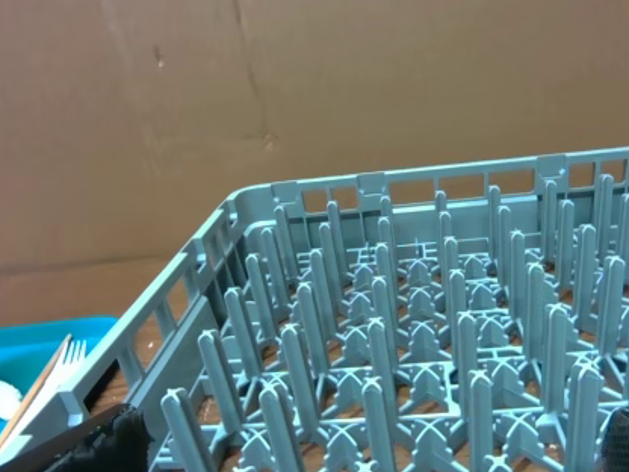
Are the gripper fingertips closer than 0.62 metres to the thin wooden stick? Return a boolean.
True
